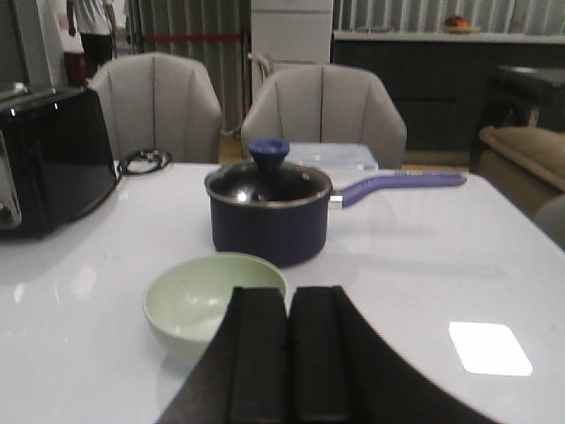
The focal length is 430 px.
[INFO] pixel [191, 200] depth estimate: 76.2 centimeters.
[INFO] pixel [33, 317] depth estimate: 46.1 centimeters.
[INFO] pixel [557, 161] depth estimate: 126.9 centimeters.
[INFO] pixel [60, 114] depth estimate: 62.6 centimeters.
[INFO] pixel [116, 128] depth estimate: 151.1 centimeters.
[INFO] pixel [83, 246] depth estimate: 60.5 centimeters.
